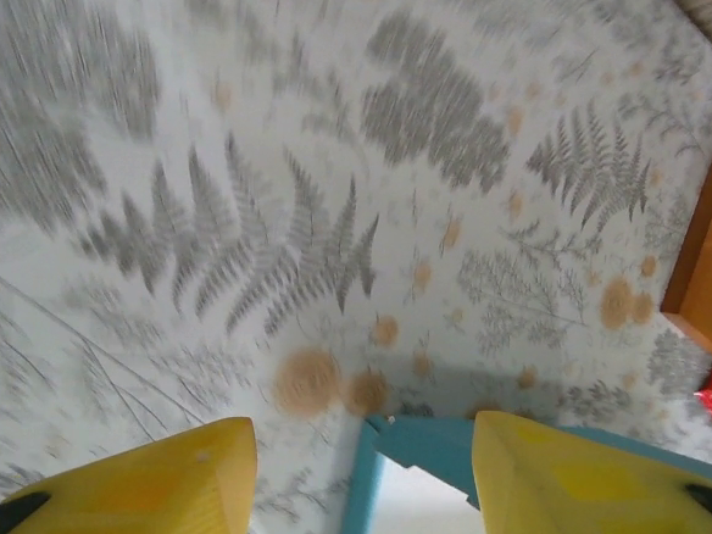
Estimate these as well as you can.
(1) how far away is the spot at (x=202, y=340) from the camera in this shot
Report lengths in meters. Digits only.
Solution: 0.24
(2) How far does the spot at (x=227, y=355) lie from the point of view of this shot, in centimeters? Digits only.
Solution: 25
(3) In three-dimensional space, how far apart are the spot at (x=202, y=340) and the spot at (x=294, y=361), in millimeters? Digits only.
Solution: 53
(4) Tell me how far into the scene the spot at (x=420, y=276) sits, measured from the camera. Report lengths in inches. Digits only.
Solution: 12
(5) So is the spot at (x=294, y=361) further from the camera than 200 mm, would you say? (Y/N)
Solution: Y
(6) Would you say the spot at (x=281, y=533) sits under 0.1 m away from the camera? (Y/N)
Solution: N
